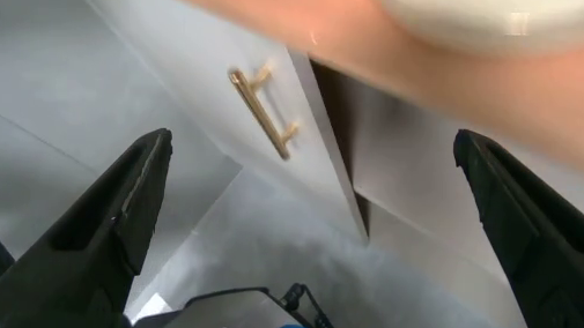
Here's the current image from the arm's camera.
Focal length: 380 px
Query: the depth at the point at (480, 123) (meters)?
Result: It's 0.172 m away.
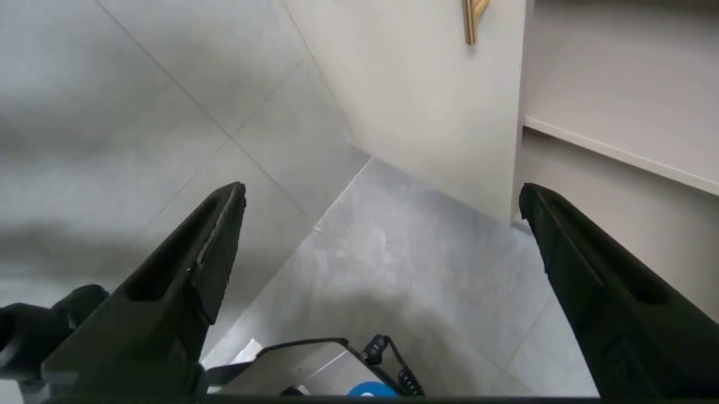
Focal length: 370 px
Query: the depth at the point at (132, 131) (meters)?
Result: It's 0.536 m away.
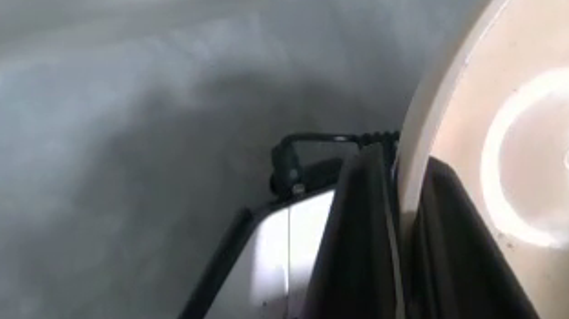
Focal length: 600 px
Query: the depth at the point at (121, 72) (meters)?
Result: It's 0.652 m away.
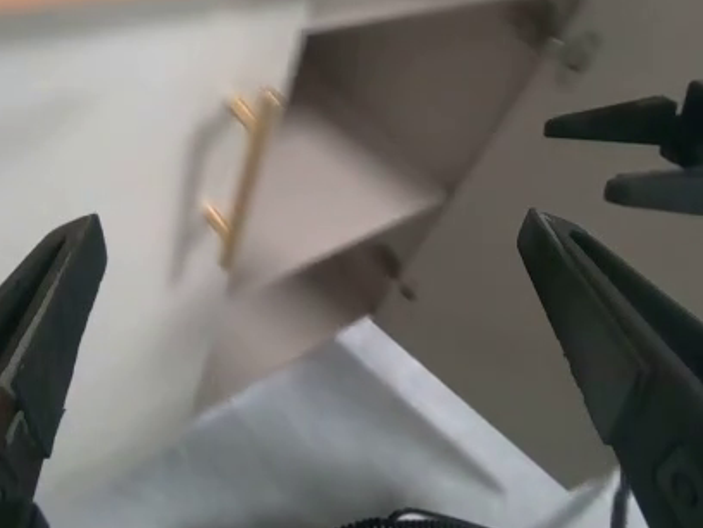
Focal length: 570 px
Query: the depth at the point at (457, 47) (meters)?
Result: It's 0.689 m away.
